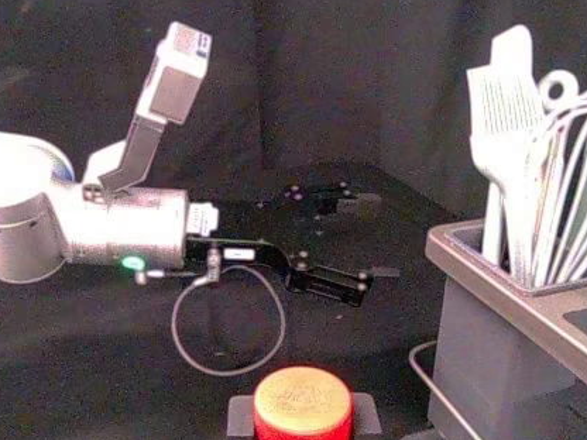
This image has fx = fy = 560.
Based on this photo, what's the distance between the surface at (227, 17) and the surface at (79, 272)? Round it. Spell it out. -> Thirty-nine centimetres
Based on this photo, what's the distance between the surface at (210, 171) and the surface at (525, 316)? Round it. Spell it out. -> Sixty-four centimetres
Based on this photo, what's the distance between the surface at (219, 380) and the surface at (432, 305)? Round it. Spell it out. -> Twenty-one centimetres
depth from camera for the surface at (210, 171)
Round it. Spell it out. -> Eighty-two centimetres
